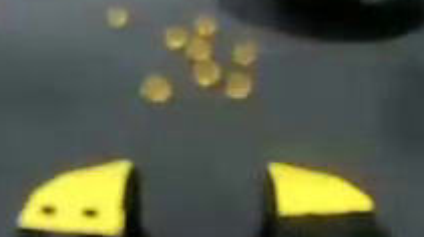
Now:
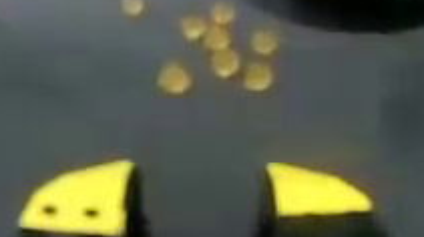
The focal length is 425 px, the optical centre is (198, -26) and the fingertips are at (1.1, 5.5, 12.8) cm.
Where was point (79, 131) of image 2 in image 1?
[67, 138]
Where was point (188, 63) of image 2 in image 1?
[170, 74]
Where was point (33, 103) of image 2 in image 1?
[23, 112]
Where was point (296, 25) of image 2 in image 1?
[278, 34]
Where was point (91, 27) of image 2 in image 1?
[77, 37]
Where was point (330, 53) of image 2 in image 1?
[313, 61]
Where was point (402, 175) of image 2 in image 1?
[395, 177]
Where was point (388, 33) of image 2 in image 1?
[371, 41]
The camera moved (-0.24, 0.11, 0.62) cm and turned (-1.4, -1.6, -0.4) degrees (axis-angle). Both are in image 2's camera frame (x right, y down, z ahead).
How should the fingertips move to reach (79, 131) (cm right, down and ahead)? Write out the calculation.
Same point in image 1: (67, 138)
Lens distortion: too large to triangulate
Estimated depth ≈ 18.6 cm
Right of the camera ≈ -5.7 cm
Down from the camera ≈ 7.5 cm
From the fingertips = (right, down, depth) − fingertips = (-5.7, 7.5, 18.6) − (1.1, 5.5, 12.8) = (-6.8, 2.0, 5.8) cm
Is that point where the fingertips would close? no
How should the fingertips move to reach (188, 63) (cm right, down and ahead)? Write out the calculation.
Same point in image 1: (170, 74)
Lens distortion: small
Corrected for the turn = (170, 74) rotated by (1.4, 1.6, 0.4) degrees = (181, 63)
Disparity in x = 181 − 188 = -7 px, too small to triangulate
Estimated depth ≈ 25.0 cm
Right of the camera = (x − centre x) × depth / focal length = (188 − 198) × 25.0 / 425 = -0.6 cm
Down from the camera = (y − centre y) × depth / focal length = (63 − (-26)) × 25.0 / 425 = 5.2 cm
From the fingertips = (right, down, depth) − fingertips = (-0.6, 5.2, 25.0) − (1.1, 5.5, 12.8) = (-1.7, -0.3, 12.2) cm
Is that point where the fingertips would close? no
